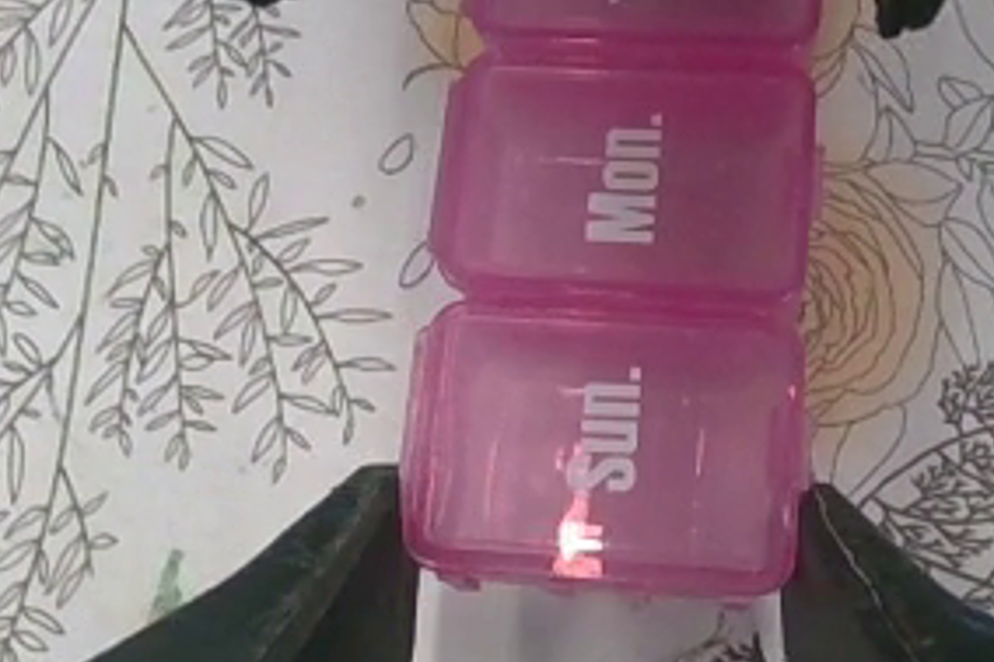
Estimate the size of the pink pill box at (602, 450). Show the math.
True size ~ 3.9 cm
Edges: (408, 440), (803, 462)
Size in pixels = sqrt((803 - 408)**2 + (462 - 440)**2) = 396 px
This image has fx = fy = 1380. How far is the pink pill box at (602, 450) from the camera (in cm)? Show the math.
Depth = focal length * true size / size in pixels = 1380 * 3.9 / 396 = 13.6 cm
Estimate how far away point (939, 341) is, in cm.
17.7
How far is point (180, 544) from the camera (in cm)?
17.7
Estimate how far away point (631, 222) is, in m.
0.137
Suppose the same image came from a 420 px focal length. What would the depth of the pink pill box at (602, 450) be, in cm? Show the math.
Depth = focal length * true size / size in pixels = 420 * 3.9 / 396 = 4.1 cm
